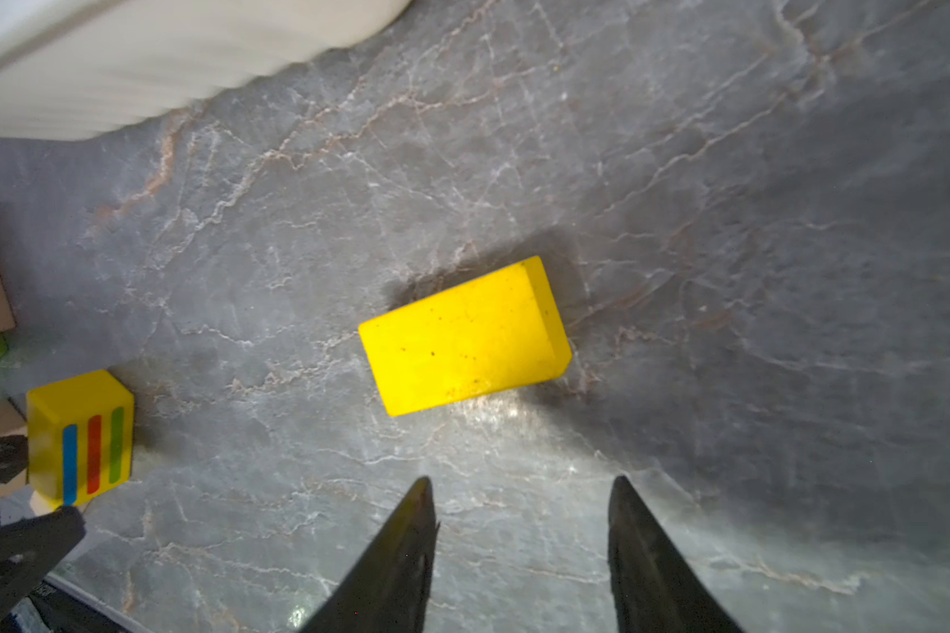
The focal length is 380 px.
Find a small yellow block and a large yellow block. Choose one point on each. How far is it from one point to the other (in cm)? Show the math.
Small yellow block: at (479, 339), depth ≈ 10.5 cm
Large yellow block: at (78, 409), depth ≈ 18.3 cm
Offset across the image ≈ 20.6 cm
Depth offset = 18.3 − 10.5 = 7.8 cm
Distance = √(offset across the image² + depth offset²) = √(20.6² + 7.8²) = 22.0 cm
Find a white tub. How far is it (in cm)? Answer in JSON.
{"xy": [108, 40], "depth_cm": 8.4}
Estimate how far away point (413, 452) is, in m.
0.14
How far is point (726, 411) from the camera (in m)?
0.10
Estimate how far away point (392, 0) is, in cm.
9.9
